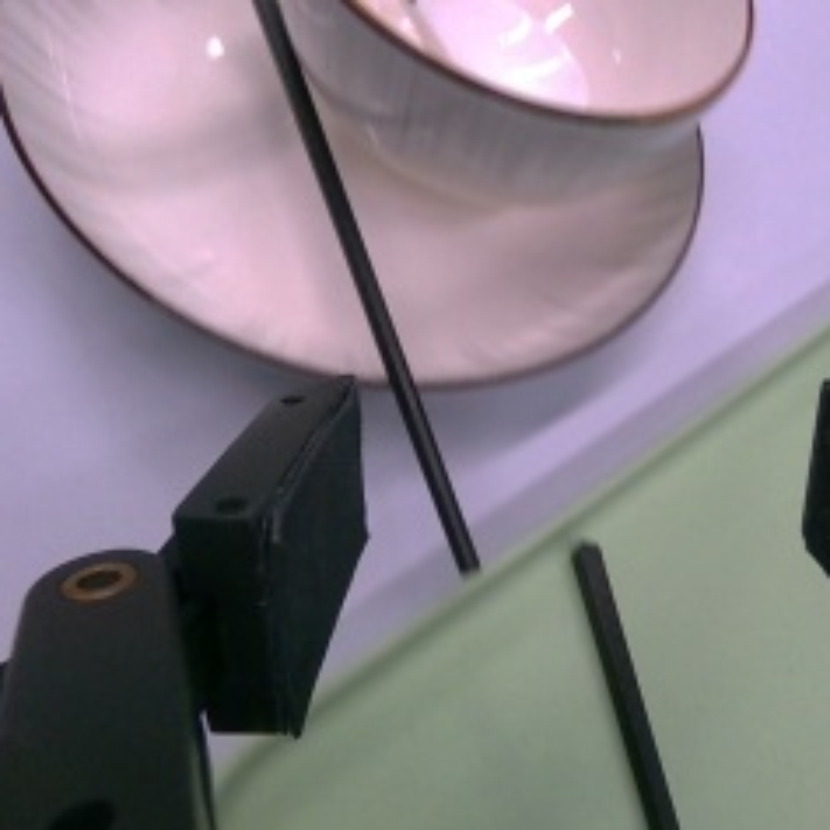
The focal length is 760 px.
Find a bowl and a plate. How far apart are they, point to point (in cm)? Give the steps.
Bowl: at (520, 96), depth: about 14.7 cm
Plate: at (141, 103), depth: about 19.4 cm
Difference across the image: about 9.9 cm
Depth difference = 19.4 - 14.7 = 4.7 cm
Total distance = sqrt(difference across the image^2 + depth difference^2) = sqrt(9.9^2 + 4.7^2) = 11.0 cm
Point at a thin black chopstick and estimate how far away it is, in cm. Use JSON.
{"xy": [316, 148], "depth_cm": 17.2}
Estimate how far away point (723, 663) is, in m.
0.191
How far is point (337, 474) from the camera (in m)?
0.092
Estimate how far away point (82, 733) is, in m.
0.052
